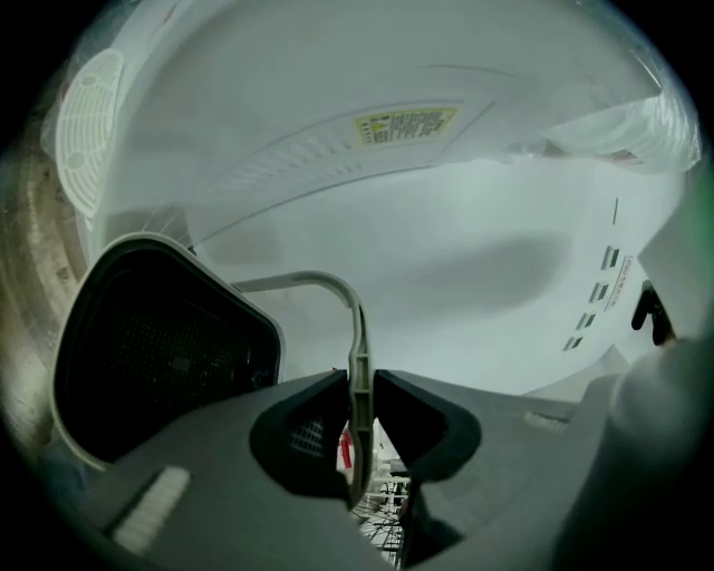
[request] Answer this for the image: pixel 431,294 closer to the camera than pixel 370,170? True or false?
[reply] false
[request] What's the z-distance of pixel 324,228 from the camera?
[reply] 31.7 centimetres
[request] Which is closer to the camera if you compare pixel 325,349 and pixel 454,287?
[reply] pixel 454,287
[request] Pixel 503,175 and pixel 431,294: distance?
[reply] 28.1 centimetres
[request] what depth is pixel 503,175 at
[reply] 21.8 centimetres
